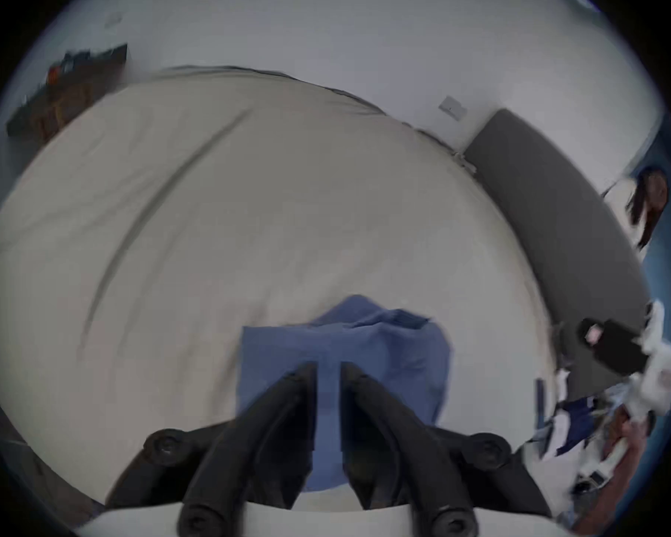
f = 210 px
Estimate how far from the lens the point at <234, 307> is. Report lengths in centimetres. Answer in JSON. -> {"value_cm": 21.1}
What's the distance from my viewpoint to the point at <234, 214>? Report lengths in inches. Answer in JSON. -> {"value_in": 10.7}
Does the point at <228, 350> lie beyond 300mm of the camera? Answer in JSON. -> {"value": false}
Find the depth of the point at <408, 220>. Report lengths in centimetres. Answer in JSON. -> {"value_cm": 42.2}
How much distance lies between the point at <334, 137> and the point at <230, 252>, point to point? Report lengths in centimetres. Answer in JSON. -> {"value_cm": 45.6}
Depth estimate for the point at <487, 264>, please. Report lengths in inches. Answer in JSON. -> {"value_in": 18.9}
